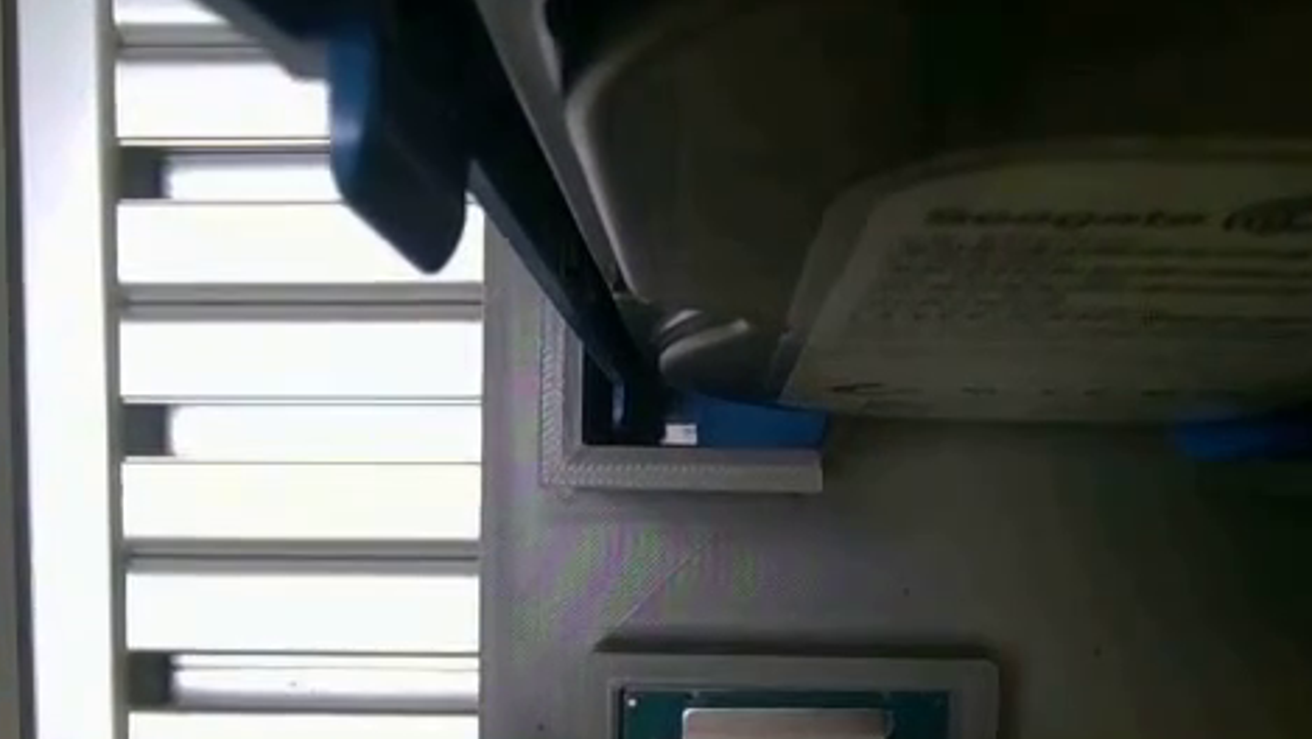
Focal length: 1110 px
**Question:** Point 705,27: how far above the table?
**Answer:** 13.2 centimeters

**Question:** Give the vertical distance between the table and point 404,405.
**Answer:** 0.0 centimeters

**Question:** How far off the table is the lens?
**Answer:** 16.8 centimeters

